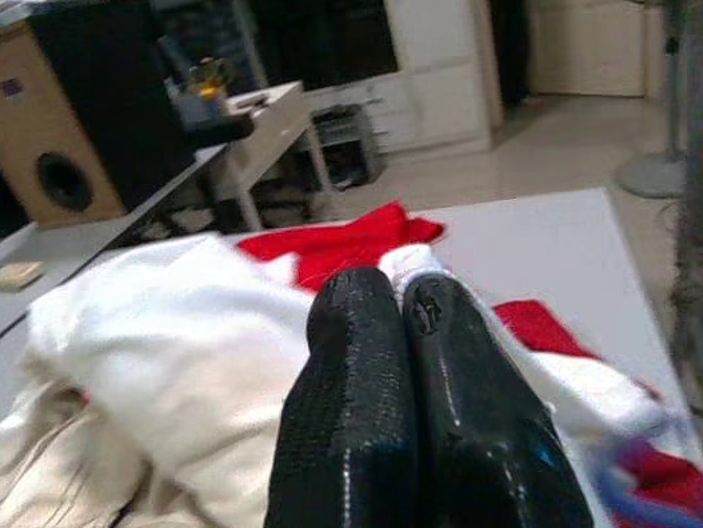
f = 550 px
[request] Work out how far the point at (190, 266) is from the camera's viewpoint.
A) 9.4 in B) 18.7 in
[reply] A) 9.4 in
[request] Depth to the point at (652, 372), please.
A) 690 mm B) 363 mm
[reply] B) 363 mm
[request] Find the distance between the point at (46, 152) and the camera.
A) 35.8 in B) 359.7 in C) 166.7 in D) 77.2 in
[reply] A) 35.8 in
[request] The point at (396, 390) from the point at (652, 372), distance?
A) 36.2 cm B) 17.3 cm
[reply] A) 36.2 cm
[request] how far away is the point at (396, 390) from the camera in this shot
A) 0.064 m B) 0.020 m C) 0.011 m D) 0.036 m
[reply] A) 0.064 m
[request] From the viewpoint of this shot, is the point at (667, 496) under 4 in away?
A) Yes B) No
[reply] B) No
